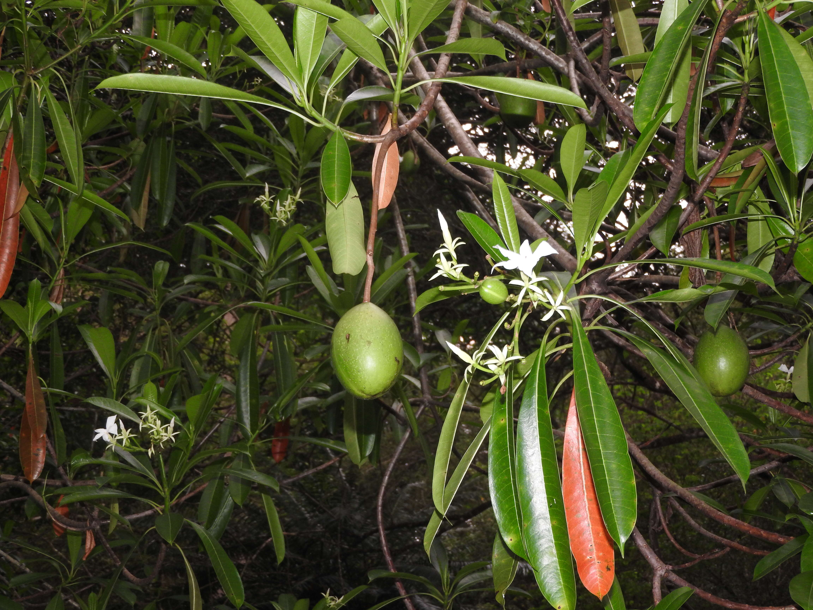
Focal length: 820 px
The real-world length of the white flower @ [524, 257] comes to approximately 50 mm.
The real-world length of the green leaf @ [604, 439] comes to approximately 182 mm.
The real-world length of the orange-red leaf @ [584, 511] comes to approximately 169 mm.
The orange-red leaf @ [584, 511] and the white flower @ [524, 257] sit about 216 mm from each other.
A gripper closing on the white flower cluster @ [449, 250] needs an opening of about 30 mm.
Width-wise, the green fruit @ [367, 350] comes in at 67 mm.
